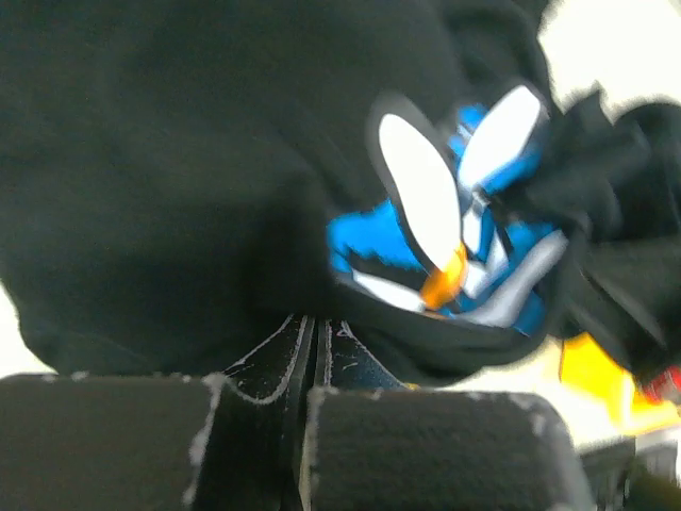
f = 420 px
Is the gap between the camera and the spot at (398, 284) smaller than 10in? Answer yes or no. yes
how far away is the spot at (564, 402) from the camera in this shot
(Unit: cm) The spot at (564, 402) sits about 38.5cm away.
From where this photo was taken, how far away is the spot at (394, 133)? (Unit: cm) It's roughly 19.8cm from the lens.
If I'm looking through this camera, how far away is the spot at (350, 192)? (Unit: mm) Its depth is about 190mm.
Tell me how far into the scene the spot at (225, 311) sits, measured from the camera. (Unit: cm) 16.8cm from the camera.
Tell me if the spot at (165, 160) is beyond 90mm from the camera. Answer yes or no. yes
